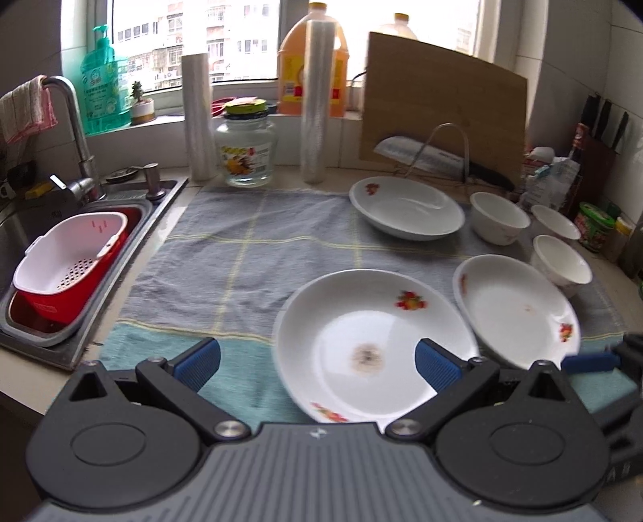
> I want to know how far the surface at (133, 337) is from the camera.
[A] 14.3 cm [B] 46.1 cm [C] 25.6 cm
[C]
> Estimate the camera's range to the surface at (227, 231).
[A] 40.3 cm [B] 78.5 cm [C] 152.9 cm
[A]
> Give me the depth of the surface at (515, 346).
[A] 16.1 cm [B] 28.0 cm
[B]
> Give the depth of the surface at (394, 118) relative to the camera.
[A] 47.1 cm [B] 29.4 cm [C] 75.3 cm [D] 120.5 cm
[A]
